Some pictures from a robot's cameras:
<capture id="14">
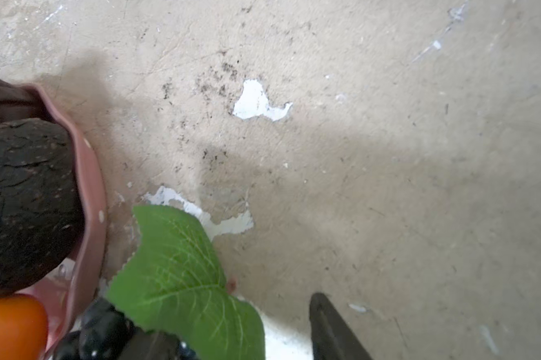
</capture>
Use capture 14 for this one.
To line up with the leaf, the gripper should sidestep left.
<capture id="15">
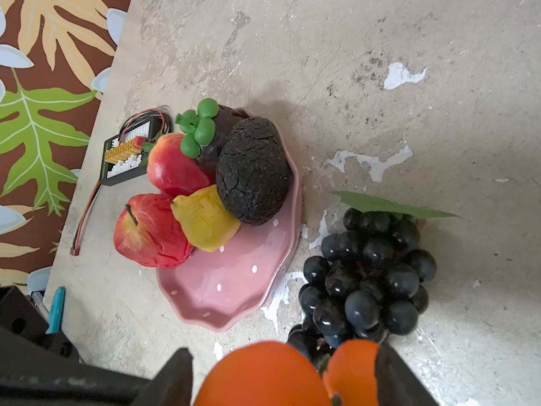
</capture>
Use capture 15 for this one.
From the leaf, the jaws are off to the left as seen in the photo.
